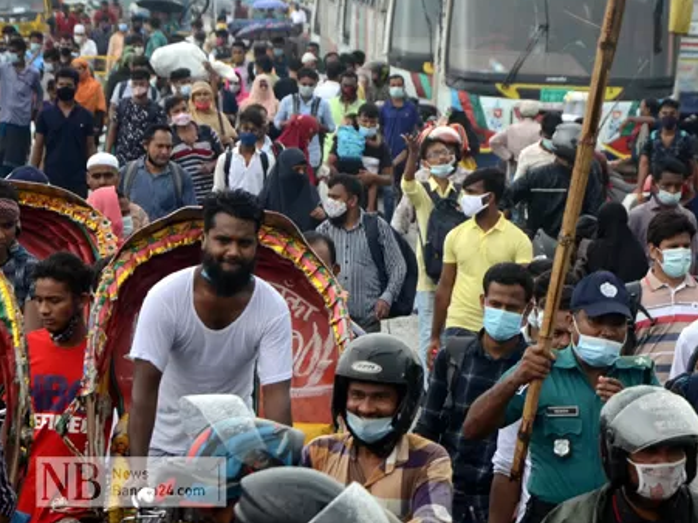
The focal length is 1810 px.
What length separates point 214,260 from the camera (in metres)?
6.07

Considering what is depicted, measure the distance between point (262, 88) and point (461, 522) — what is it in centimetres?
1239

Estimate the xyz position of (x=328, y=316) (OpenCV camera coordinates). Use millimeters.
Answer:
(-85, 232, 7653)

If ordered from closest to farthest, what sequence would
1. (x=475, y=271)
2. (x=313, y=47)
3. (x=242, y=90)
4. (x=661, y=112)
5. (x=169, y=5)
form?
(x=475, y=271)
(x=661, y=112)
(x=242, y=90)
(x=313, y=47)
(x=169, y=5)

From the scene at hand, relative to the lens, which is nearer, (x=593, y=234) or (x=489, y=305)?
(x=489, y=305)

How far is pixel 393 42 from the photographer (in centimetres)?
2292

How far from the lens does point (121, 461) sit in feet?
21.6

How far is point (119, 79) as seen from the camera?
19.8 meters

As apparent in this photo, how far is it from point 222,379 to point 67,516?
3.11 feet

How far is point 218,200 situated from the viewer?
6.26 metres

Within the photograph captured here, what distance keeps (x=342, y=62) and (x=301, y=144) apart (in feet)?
18.5

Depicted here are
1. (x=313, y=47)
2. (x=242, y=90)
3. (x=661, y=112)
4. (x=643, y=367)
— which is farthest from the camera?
(x=313, y=47)

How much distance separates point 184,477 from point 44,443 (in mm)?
2806

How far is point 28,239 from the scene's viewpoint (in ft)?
31.7

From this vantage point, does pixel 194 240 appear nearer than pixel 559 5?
Yes

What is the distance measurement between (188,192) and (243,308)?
18.3 feet

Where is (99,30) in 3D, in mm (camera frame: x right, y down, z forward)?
(-5377, -4994, 39237)

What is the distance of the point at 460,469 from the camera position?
6644 mm

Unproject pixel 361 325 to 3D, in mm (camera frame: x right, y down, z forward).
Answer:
(69, 355, 10026)

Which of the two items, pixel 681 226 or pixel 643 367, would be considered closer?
pixel 643 367

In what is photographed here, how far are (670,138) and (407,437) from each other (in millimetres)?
10006

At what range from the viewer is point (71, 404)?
22.8ft

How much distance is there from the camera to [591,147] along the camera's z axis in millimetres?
5640
